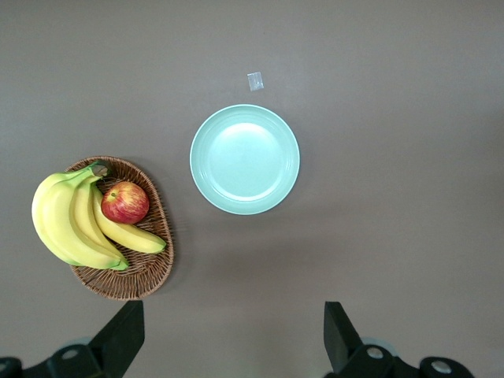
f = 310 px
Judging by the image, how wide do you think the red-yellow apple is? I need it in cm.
7.2
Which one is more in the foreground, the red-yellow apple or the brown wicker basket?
red-yellow apple
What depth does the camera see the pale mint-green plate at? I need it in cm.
56.5
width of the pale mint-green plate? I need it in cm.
19.8
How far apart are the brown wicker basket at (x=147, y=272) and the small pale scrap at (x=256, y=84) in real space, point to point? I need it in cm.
41.8
